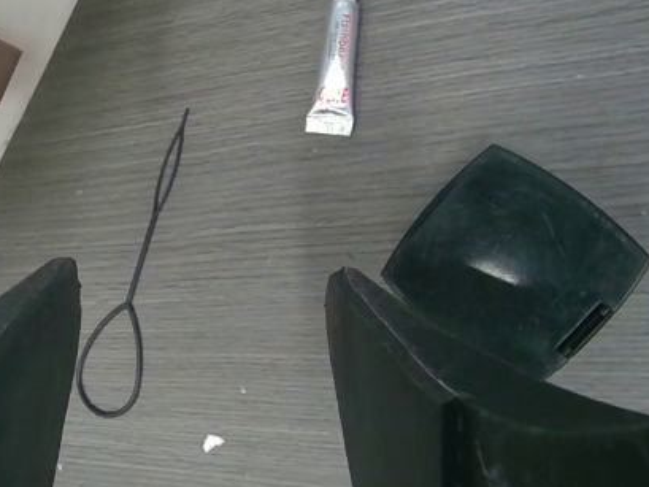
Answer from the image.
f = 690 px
From where this photo was taken, how far away is the surface at <387, 275>?
1: 12 centimetres 2: 118 centimetres 3: 26 centimetres 4: 55 centimetres
3
Is the surface at <495, 465> nearer to the camera than the surface at <356, 34>, or the other way round?
1: the surface at <356, 34> 2: the surface at <495, 465>
2
Give me the direct distance from the surface at <372, 159> to the surface at <307, 397>.
1: 3 centimetres 2: 6 centimetres 3: 10 centimetres
3
Quick one: depth of the surface at <616, 245>?
1: 23 centimetres 2: 11 centimetres
1
distance camera the surface at <307, 397>
1: 15 centimetres 2: 28 centimetres
2
depth from camera for the surface at <484, 470>
1: 14 centimetres 2: 31 centimetres 3: 7 centimetres 4: 3 centimetres
3
So how far is the surface at <387, 275> from the surface at <616, 245>?
1: 12 centimetres 2: 7 centimetres
2
Compute the depth of the surface at <372, 159> in camera coordinates.
1: 28 centimetres 2: 41 centimetres
1
